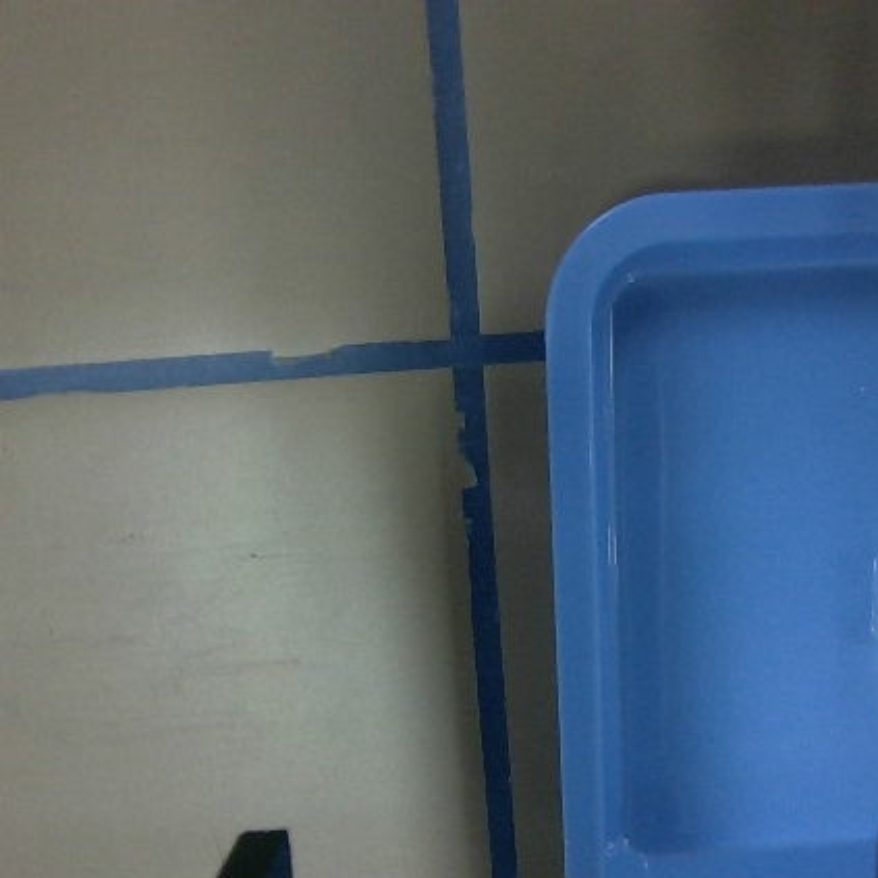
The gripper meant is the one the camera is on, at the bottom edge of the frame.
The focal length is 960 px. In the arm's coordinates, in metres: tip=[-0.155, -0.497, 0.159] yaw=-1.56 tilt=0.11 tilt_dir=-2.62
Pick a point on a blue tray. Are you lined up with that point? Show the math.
Blue tray: at (822, 389)
Going straight down, the gripper lands at: (514, 559)
Offset right in the picture: about 0.106 m
Offset up in the picture: about 0.058 m
Picture right, in the arm's axes = (cos(yaw), sin(yaw)) = (cos(-1.56), sin(-1.56)) = (0.011, -1.000)
Picture up, in the arm's axes = (-sin(yaw), cos(yaw)) = (1.000, 0.011)
Move = offset right * picture right + offset up * picture up = 0.106 * (0.011, -1.000) + 0.058 * (1.000, 0.011) = (0.059, -0.105) m
Target = tip + move = (-0.155, -0.497) + (0.059, -0.105) = (-0.096, -0.602) m
Distance to move = sqrt(0.059^2 + (-0.105)^2) = 0.120 m
Lined up (within 0.02 m)? 0.120 >= 0.02, so no
